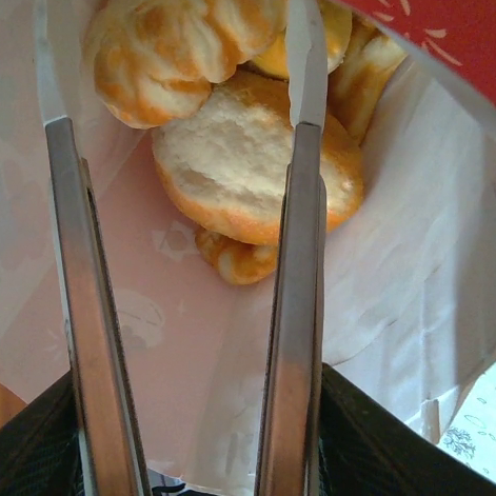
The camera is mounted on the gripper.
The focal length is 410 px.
**Question:** Someone behind the camera has a finger on the pale round bun @ (246, 164). Should I tell them to slide it right or left to reach the ridged loaf @ (169, 38)? Return JSON.
**Answer:** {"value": "left"}

**Question:** Reading the image from its top edge downward, does the ridged loaf @ (169, 38) come after the small roll @ (236, 259)? Return JSON.
**Answer:** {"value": "no"}

**Question:** On a slide of this picture viewed from its reverse side, which way from the pale round bun @ (246, 164) is the ridged loaf @ (169, 38), right or left? Return JSON.
**Answer:** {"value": "right"}

**Question:** If a waterline drawn on the image rose steadily from its bottom edge, which of the pale round bun @ (246, 164) or the small roll @ (236, 259) would it reach first? Return JSON.
**Answer:** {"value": "the small roll"}

